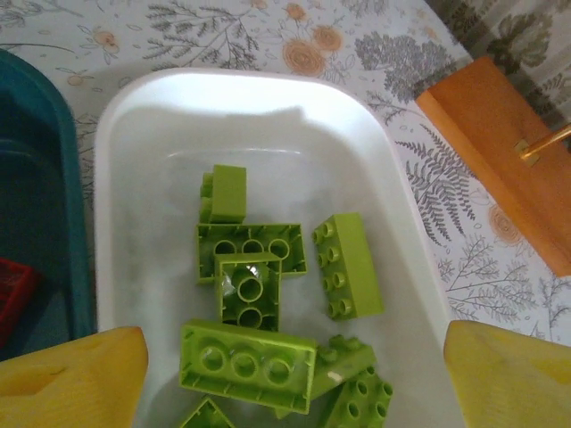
The gripper is lined up with the white tub at x=268, y=89 once it moves 1.4 centimetres to the left and 4.9 centimetres up.
The left-right offset of the teal tub at x=36, y=178 with respect to the end effector is 14.6 centimetres to the left.
Looking down the gripper's axis, the fingertips are behind the white tub at x=268, y=89 by 14.5 centimetres.
Measured along the approach axis, the fingertips are short of the teal tub at x=36, y=178 by 11.5 centimetres.
